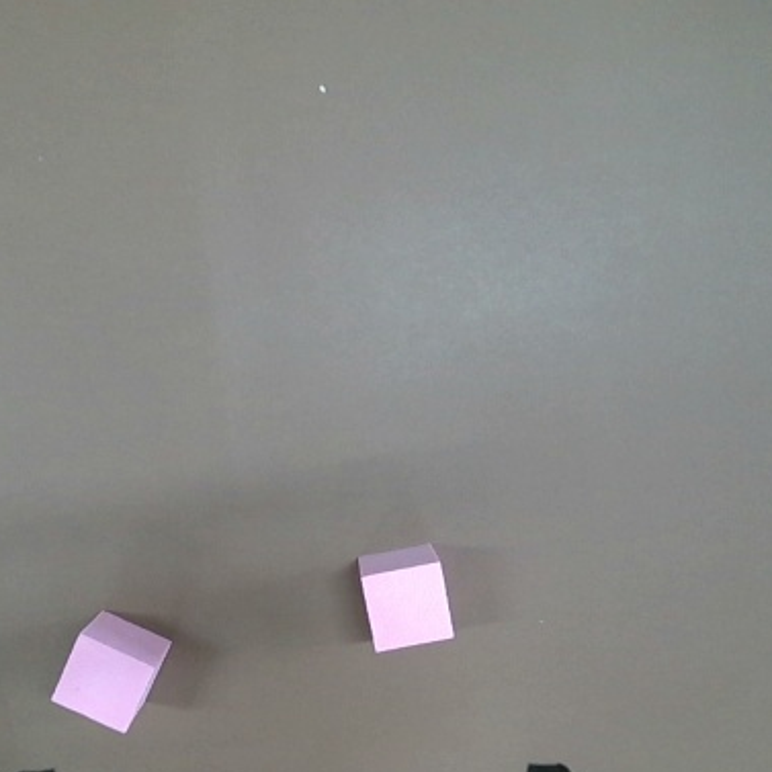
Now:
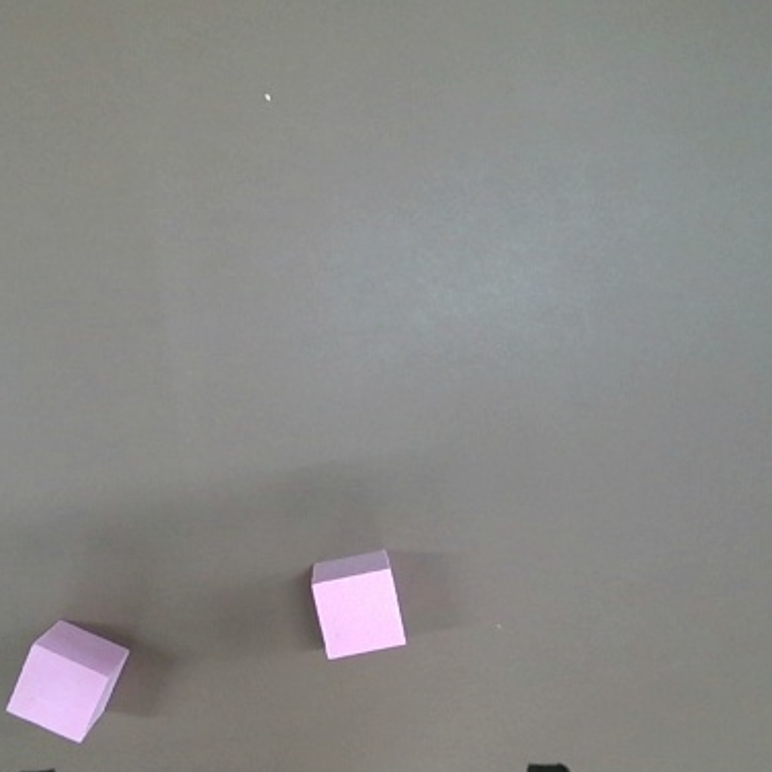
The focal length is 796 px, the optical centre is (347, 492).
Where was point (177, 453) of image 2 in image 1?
[224, 444]
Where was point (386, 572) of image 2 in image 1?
[434, 566]
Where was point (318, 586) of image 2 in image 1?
[367, 579]
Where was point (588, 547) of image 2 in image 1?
[633, 543]
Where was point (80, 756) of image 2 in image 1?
[124, 746]
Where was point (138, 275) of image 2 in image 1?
[189, 265]
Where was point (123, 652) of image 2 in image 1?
[166, 643]
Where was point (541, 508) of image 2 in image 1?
[587, 504]
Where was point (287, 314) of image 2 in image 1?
[338, 306]
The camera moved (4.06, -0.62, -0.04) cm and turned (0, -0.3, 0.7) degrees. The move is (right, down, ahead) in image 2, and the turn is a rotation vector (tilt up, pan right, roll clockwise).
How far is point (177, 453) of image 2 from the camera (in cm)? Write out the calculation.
Same point in image 1: (224, 444)
Lens distortion: small
Corrected for the turn = (224, 444) rotated by (0, 0.3, -0.7) degrees = (228, 446)
Parallax in x = 228 - 177 = 51 px
Pixels from centre = 228 - 347 = -119 px
Depth = (focal length × move right - pixels from centre × move ahead) / parallax = (796 × 4.06 - (-119) × (-0.04)) / 51 = (3231.76 - 4.76) / 51 = 3227 / 51 = 63.3 cm
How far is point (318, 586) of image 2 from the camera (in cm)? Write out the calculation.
Same point in image 1: (367, 579)
Lens distortion: small
Corrected for the turn = (367, 579) rotated by (0, 0.3, -0.7) degrees = (372, 579)
Parallax in x = 372 - 318 = 54 px
Pixels from centre = 372 - 347 = 25 px
Depth = (focal length × move right - pixels from centre × move ahead) / parallax = (796 × 4.06 - 25 × (-0.04)) / 54 = (3231.76 - (-1)) / 54 = 3232.76 / 54 = 59.9 cm
